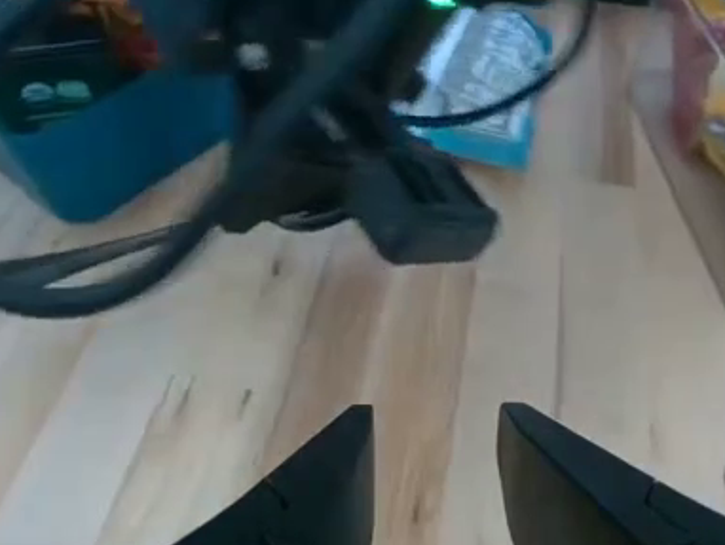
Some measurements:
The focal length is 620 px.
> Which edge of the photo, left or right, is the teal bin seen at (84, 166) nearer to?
left
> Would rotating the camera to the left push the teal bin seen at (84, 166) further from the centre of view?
no
